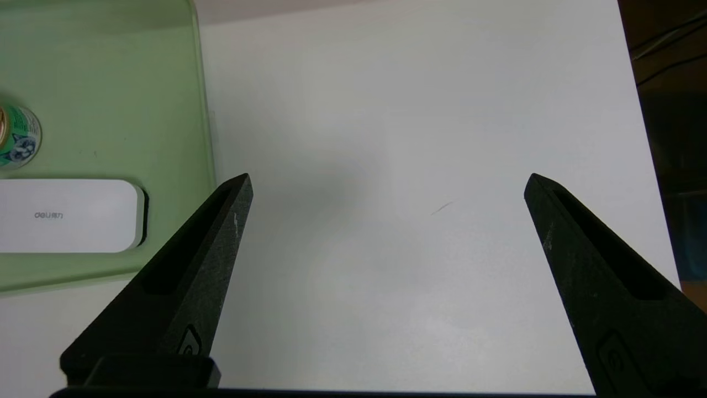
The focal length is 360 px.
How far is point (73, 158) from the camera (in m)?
0.327
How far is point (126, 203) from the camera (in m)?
0.297
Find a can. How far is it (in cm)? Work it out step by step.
Location: (19, 135)
Opposite edges: (21, 106), (21, 166)
Size in the image = 166 - 106 = 60 px
True size: about 5.3 cm
Distance from the camera = focal length * true size / size in the image = 360 * 5.3 / 60 = 31.8 cm
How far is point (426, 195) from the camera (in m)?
0.329
